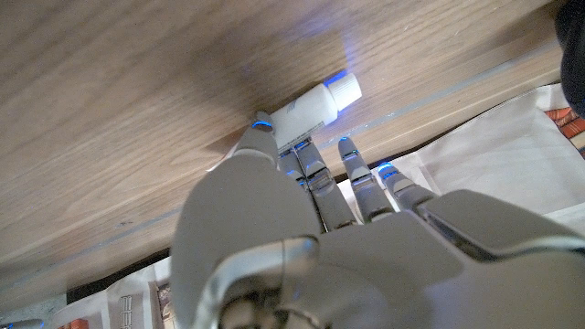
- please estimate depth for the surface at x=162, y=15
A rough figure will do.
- 7 centimeters
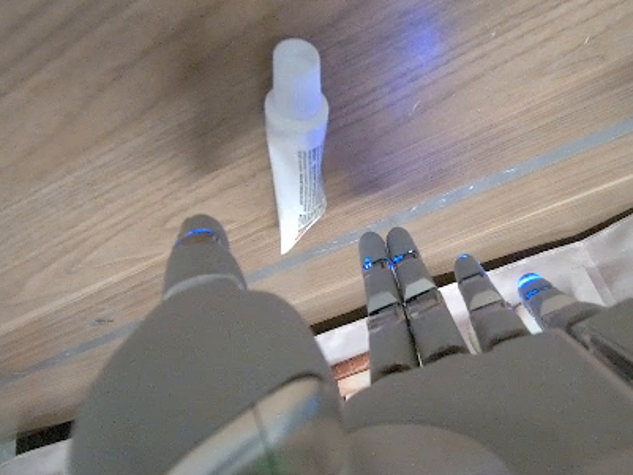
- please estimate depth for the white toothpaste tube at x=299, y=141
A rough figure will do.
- 14 centimeters
